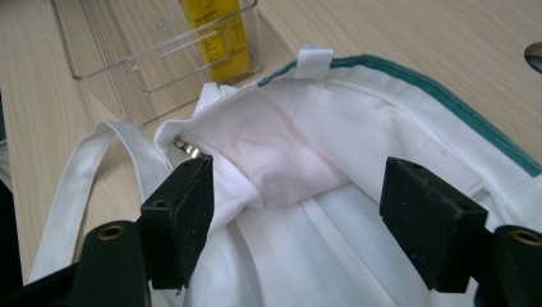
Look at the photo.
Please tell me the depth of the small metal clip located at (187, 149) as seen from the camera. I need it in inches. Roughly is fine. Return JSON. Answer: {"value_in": 9}
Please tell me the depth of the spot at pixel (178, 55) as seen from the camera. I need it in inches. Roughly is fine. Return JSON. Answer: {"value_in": 9}
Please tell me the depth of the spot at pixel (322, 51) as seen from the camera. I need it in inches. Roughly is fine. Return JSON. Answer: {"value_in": 7}
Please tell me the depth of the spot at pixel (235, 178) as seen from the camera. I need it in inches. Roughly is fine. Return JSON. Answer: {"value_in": 8}
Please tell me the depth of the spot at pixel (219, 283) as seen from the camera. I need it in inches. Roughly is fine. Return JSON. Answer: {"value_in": 8}
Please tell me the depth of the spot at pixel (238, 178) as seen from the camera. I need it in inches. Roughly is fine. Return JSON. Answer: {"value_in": 8}
